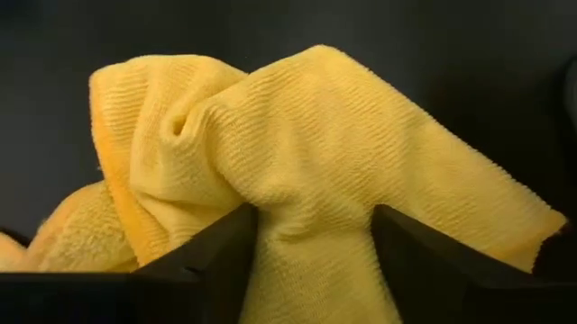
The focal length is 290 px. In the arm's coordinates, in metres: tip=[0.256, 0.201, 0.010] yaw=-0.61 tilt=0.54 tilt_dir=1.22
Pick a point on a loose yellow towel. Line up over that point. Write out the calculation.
Loose yellow towel: at (310, 211)
Where the gripper would land: (318, 214)
Error right in the picture ~ -0.001 m
Error up in the picture ~ 0.002 m
Picture right, in the arm's axes = (cos(yaw), sin(yaw)) = (cos(-0.61), sin(-0.61)) = (0.820, -0.573)
Picture up, in the arm's axes = (-sin(yaw), cos(yaw)) = (0.573, 0.820)
Move = error right * picture right + error up * picture up = -0.001 * (0.820, -0.573) + 0.002 * (0.573, 0.820) = (0.000, 0.002) m
Target = tip + move = (0.256, 0.201) + (0.000, 0.002) = (0.256, 0.203) m
Length of the move = sqrt(0.000**2 + 0.002**2) = 0.002 m
Lined up before the move (within 0.02 m)? 0.002 < 0.02, so yes
